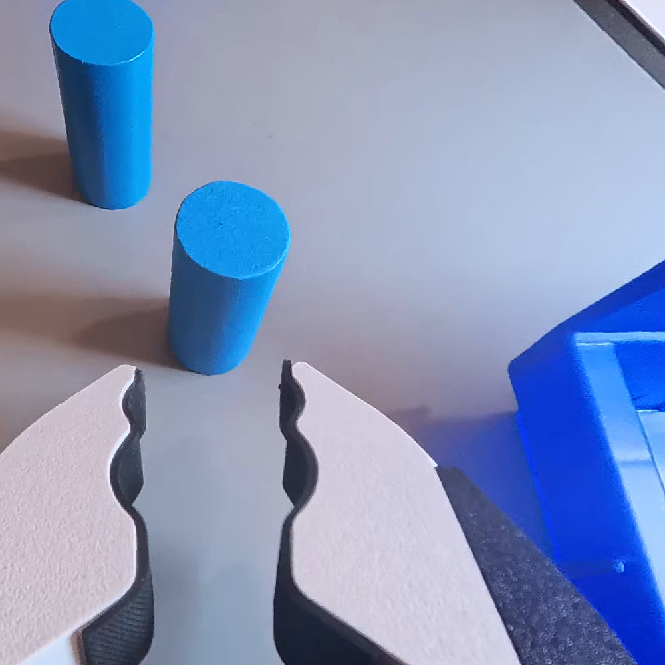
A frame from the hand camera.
Which is nearer to us in this shot, point (267, 144) or point (581, 181)? -> Point (267, 144)
what is distance between point (114, 155) and point (265, 179)
Give it in mm. -> 68 mm
depth from camera for point (134, 161)
Give it in mm. -> 185 mm
how far away is point (375, 170) from point (581, 181)
Give it in mm. -> 97 mm
what depth is point (114, 155) at
Give it in mm. -> 177 mm
Is the gap between the camera and point (375, 170) smaller than 100 mm? -> No
Is point (265, 179) in excess of 400 mm from the lens? -> No
So how far away from us is point (519, 237) in this picture? Give it in mm. -> 256 mm
